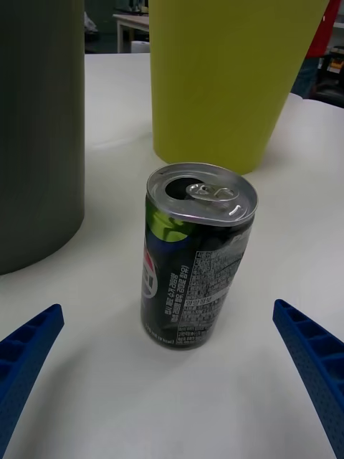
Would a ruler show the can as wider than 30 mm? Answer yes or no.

Yes

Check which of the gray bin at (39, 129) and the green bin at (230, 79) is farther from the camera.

The green bin

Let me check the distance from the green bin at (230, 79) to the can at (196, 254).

Approx. 227 mm

